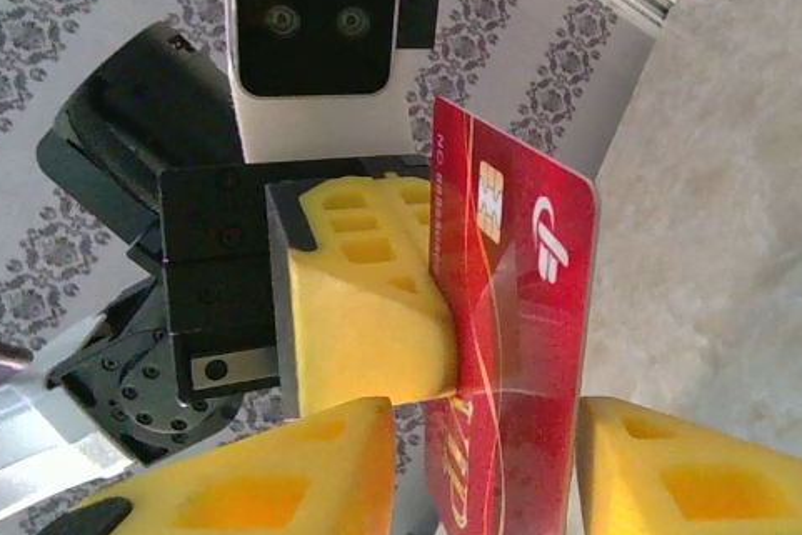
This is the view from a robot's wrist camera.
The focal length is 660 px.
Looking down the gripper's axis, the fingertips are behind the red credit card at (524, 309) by 6 mm.
